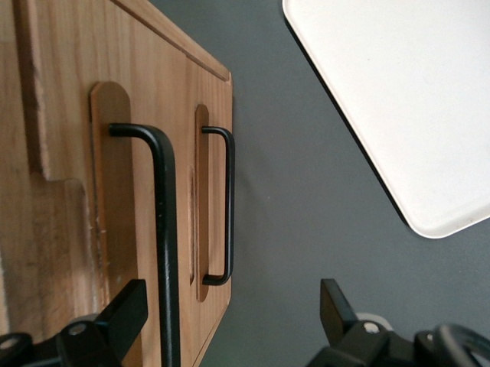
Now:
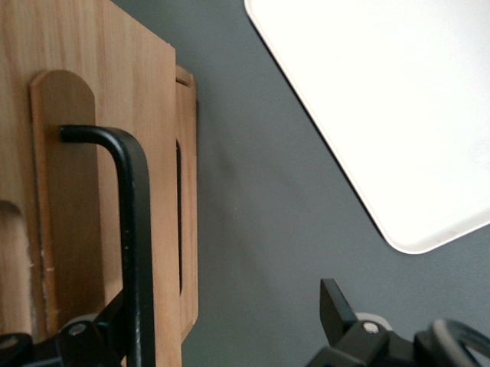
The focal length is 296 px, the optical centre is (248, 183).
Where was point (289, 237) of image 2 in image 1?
[318, 223]
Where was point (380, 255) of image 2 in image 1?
[402, 240]
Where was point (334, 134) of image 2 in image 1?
[364, 128]
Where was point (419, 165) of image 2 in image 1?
[441, 157]
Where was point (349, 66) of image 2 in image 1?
[379, 66]
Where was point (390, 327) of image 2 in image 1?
[410, 305]
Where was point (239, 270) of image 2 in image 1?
[270, 254]
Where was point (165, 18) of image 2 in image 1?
[204, 18]
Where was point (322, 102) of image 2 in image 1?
[353, 99]
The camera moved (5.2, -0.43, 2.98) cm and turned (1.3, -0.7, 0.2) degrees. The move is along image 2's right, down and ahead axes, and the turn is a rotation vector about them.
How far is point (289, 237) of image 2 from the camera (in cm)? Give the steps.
Same point in image 1: (318, 223)
Lens distortion: small
With the camera's turn undone = (318, 223) rotated by (-1.3, 0.7, -0.2) degrees = (322, 230)
Disparity in x = 322 - 289 = 33 px
Pixels from centre = 322 - 248 = 74 px
Depth = (focal length * move right - pixels from centre * move ahead) / disparity = (296 * 5.2 - 74 * 2.98) / 33 = (1539.2 - 220.52) / 33 = 1318.68 / 33 = 40.0 cm
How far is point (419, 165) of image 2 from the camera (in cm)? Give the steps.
Same point in image 1: (441, 157)
Lens distortion: small
With the camera's turn undone = (441, 157) rotated by (-1.3, 0.7, -0.2) degrees = (446, 163)
Disparity in x = 446 - 419 = 27 px
Pixels from centre = 446 - 248 = 198 px
Depth = (focal length * move right - pixels from centre * move ahead) / disparity = (296 * 5.2 - 198 * 2.98) / 27 = (1539.2 - 590.04) / 27 = 949.16 / 27 = 35.2 cm
